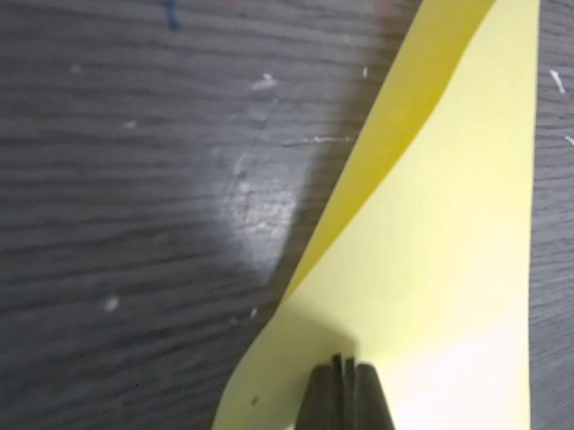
point [254, 114] depth (from camera) (cm): 6.7
point [445, 397] depth (from camera) (cm): 11.2
point [463, 170] depth (from camera) (cm): 8.6
point [414, 235] depth (from camera) (cm): 8.7
